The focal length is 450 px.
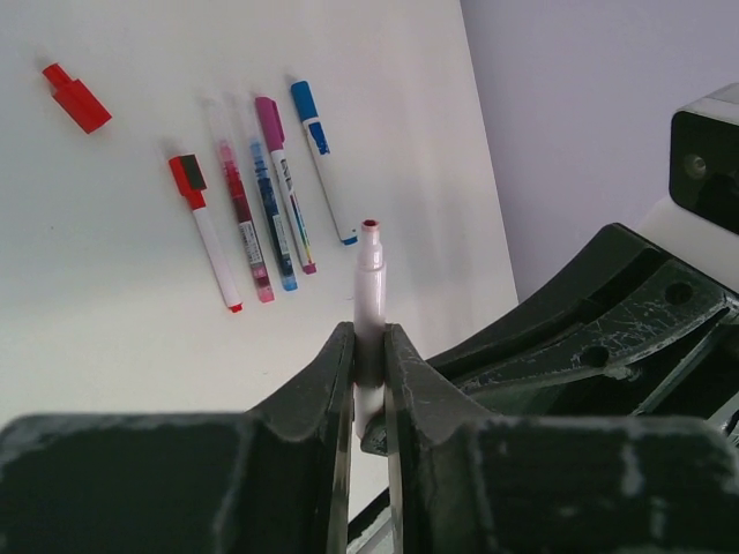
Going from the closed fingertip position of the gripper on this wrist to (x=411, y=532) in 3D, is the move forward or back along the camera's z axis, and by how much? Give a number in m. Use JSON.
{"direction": "back", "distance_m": 0.076}

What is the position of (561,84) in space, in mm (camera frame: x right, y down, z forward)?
(309, -316, 730)

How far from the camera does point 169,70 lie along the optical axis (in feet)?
0.94

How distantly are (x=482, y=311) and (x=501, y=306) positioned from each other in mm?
78

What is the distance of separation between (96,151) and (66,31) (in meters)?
0.07

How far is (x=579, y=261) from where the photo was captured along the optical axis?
0.557ft

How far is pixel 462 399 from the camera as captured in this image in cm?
8.5

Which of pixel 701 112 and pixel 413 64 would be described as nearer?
pixel 701 112

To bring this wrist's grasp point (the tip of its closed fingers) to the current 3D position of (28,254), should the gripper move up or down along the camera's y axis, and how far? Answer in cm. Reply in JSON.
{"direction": "up", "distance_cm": 3.0}

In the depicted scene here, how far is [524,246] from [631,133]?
23.9 cm

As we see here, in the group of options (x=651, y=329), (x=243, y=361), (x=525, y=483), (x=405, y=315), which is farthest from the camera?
(x=405, y=315)

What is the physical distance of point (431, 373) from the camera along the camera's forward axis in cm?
10.0

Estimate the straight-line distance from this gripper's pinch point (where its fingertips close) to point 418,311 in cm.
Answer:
35.1

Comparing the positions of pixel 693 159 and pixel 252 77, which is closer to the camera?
pixel 693 159

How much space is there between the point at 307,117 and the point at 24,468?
0.38m

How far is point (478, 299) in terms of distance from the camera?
0.63 m

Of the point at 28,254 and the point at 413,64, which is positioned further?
the point at 413,64

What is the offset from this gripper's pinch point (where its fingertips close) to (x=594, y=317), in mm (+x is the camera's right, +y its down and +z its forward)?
(83, -4, 14)

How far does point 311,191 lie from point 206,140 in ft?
0.33

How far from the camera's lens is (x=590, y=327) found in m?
0.15

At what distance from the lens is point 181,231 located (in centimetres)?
27.9

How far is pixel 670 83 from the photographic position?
25.55 inches

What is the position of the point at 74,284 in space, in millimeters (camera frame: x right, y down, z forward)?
(-152, 3, 226)

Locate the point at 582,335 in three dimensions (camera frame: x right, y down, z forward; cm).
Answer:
(7.0, 1.9, 14.9)

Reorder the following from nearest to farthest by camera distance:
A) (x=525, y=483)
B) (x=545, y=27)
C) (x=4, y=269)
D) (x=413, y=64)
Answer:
1. (x=525, y=483)
2. (x=4, y=269)
3. (x=413, y=64)
4. (x=545, y=27)

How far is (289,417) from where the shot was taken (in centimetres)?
7.5

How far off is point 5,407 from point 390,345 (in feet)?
0.62
